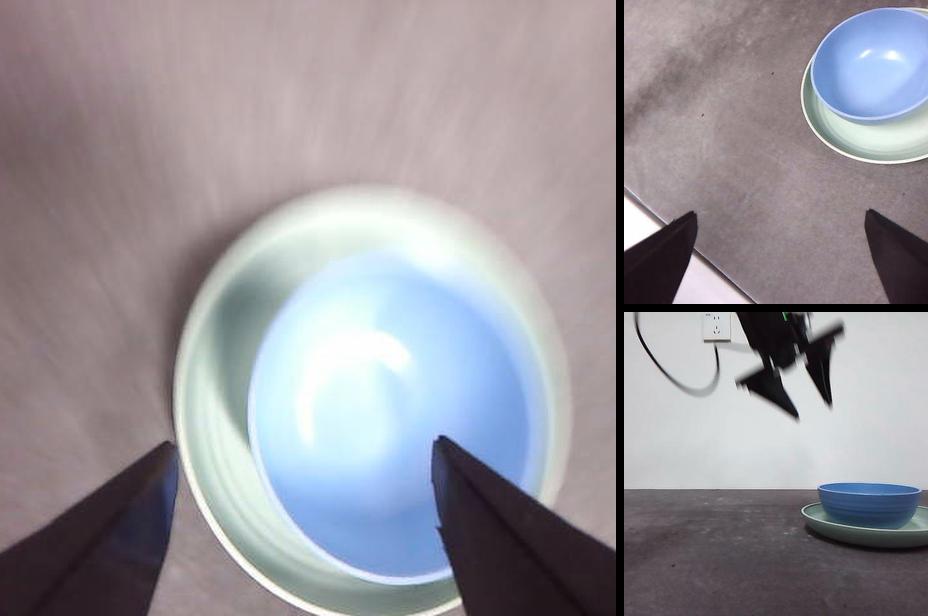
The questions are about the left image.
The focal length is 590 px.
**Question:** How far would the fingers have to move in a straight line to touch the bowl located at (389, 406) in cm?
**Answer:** 19.5

